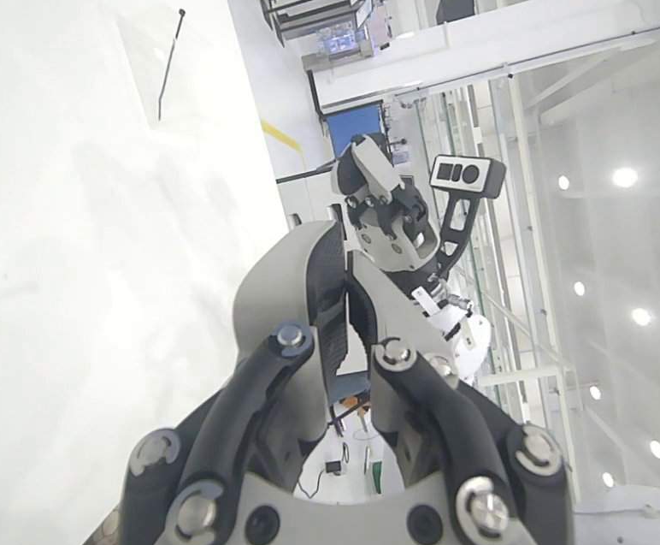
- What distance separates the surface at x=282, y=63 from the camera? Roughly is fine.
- I'd say 351 centimetres.
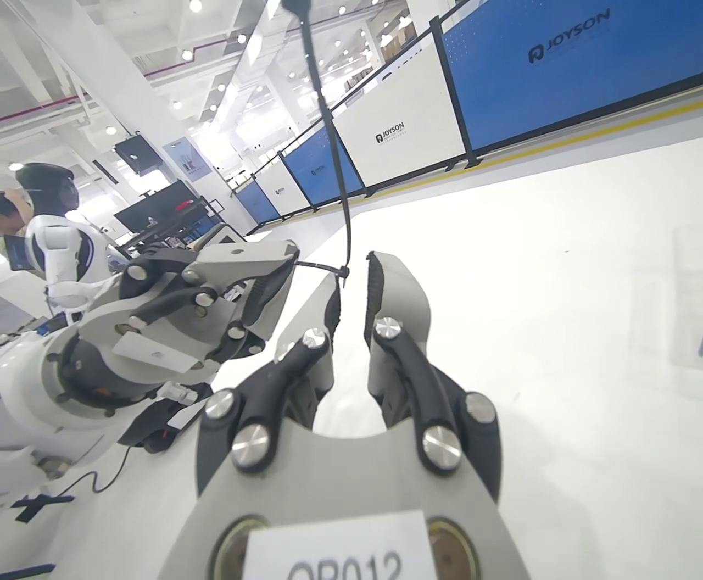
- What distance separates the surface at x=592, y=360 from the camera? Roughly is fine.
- I'd say 18 centimetres.
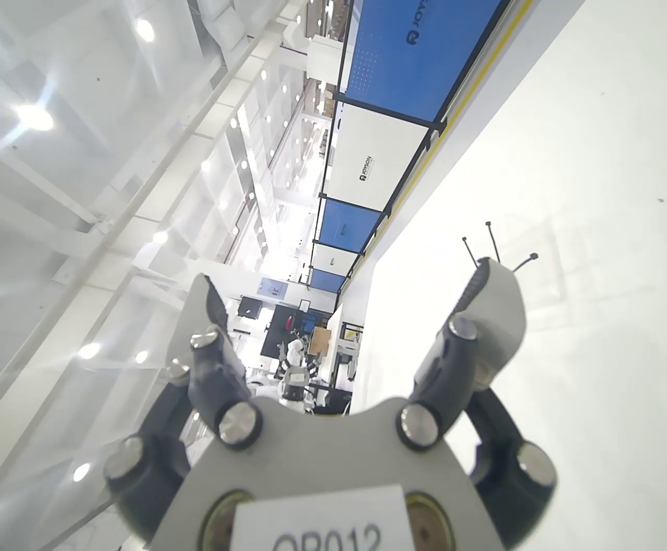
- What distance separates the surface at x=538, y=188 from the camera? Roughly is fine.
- I'd say 28 centimetres.
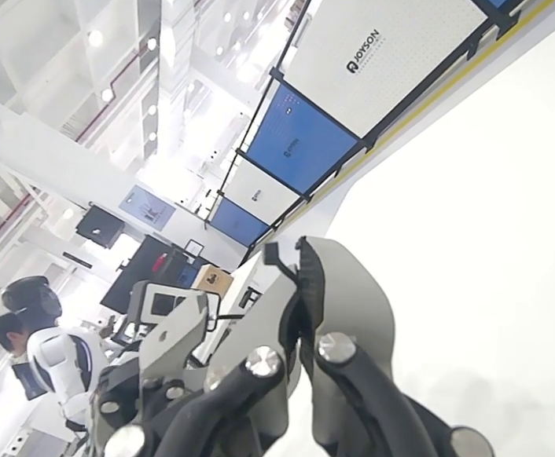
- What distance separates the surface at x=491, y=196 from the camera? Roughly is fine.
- I'd say 32 centimetres.
